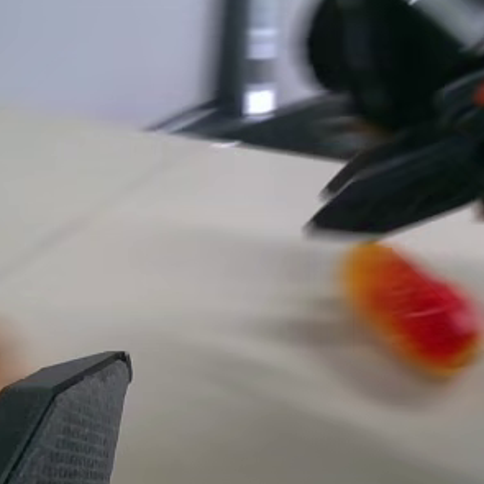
Operator: the mango how wide
Options: 1 centimeter | 3 centimeters | 5 centimeters
Robot: 5 centimeters
